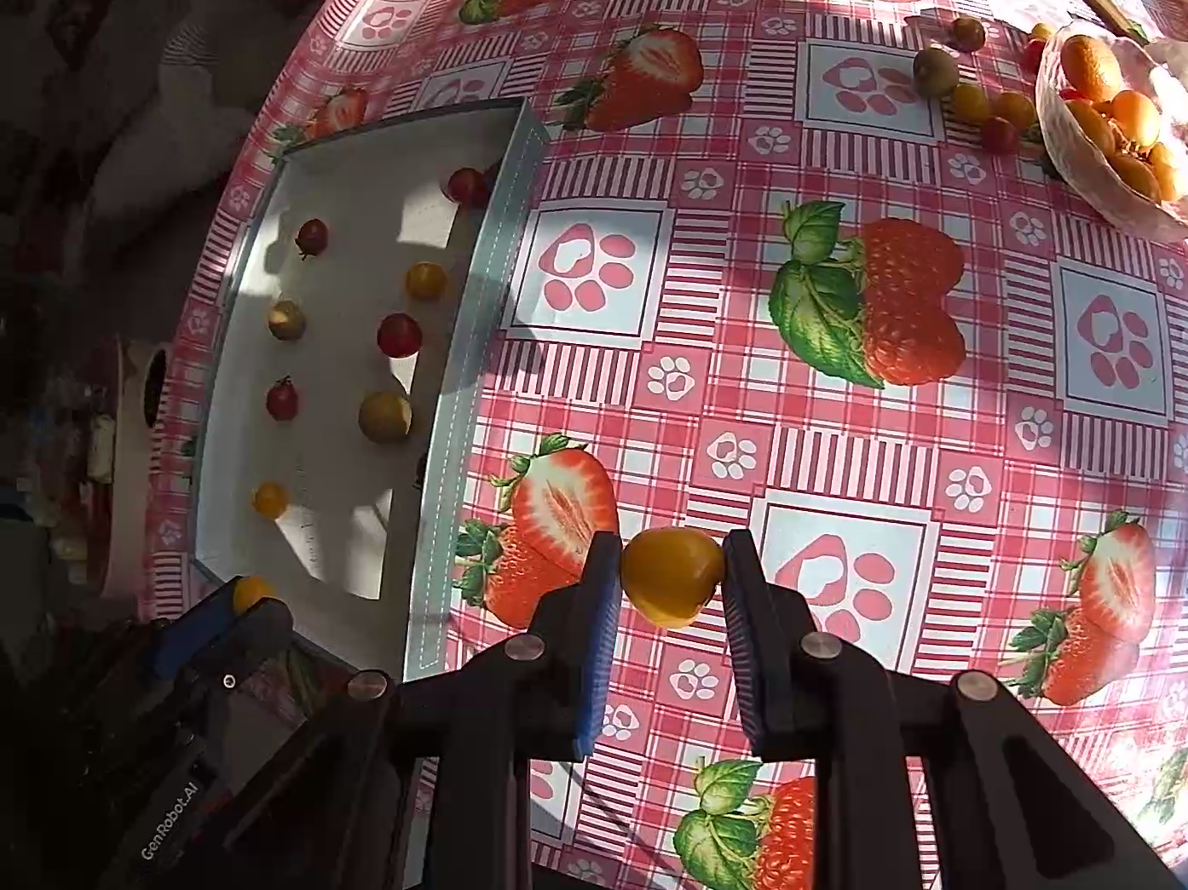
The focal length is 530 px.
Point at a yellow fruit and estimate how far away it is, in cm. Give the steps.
Location: (670, 566)
Edge pixels: (637, 609), (701, 531)
Span in pixels = √((701 − 637)² + (609 − 531)²) = 101 px
Physical span ≈ 2.3 cm
Depth = focal length × physical span / span in pixels = 530 × 2.3 / 101 = 12.1 cm
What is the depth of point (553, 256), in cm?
24.1
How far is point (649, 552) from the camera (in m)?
0.116
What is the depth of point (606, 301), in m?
0.233
